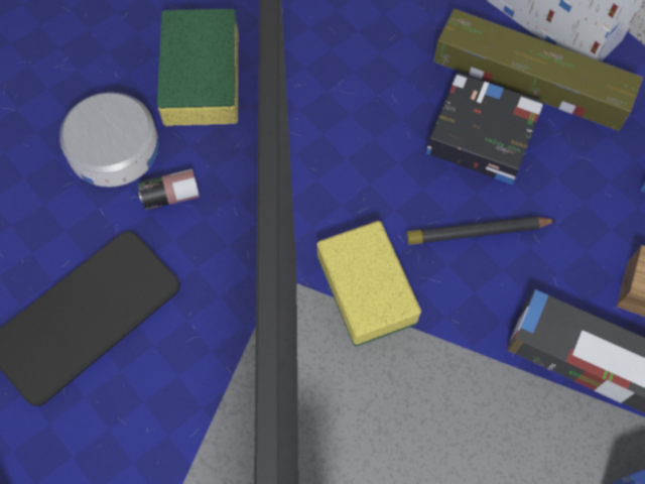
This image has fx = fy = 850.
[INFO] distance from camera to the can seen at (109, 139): 76.6 centimetres
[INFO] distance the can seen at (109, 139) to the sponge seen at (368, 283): 26.8 centimetres
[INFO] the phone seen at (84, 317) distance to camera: 72.6 centimetres
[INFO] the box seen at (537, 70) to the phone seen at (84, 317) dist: 47.0 centimetres
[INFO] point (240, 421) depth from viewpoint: 69.8 centimetres
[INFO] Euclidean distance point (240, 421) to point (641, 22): 157.1 centimetres
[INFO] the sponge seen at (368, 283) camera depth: 71.3 centimetres
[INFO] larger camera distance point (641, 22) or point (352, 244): point (641, 22)
